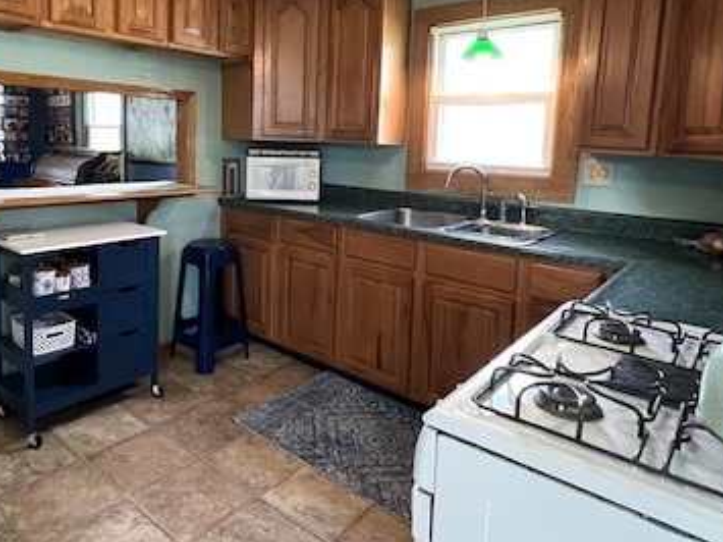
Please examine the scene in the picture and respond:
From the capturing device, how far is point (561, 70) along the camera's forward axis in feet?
8.74

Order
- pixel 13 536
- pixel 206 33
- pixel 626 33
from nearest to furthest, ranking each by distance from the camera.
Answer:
pixel 13 536
pixel 626 33
pixel 206 33

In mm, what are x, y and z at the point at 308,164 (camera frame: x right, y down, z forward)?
(-349, -690, 3216)

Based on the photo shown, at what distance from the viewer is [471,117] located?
303 cm

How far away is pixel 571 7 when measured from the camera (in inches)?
101

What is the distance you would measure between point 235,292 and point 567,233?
75.6 inches

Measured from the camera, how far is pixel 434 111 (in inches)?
122

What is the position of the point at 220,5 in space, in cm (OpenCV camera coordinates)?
(-79, -149, 267)

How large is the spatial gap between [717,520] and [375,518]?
58.9 inches

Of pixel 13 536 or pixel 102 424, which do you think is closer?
pixel 13 536

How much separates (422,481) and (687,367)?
62cm

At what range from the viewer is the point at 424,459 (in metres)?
0.98

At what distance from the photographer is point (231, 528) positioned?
1.95m

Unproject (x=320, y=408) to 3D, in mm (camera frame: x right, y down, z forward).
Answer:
(-229, 657, 2754)

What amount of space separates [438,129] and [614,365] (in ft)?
7.27

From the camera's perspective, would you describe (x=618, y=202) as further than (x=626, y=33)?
Yes

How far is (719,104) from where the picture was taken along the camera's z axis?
187cm

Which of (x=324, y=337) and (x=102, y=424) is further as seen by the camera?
(x=324, y=337)

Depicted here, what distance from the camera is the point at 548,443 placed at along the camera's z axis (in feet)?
2.91

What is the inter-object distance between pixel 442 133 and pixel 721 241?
144cm

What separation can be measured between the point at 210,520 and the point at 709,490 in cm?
165

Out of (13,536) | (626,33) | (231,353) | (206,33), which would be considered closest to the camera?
(13,536)

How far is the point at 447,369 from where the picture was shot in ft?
8.70
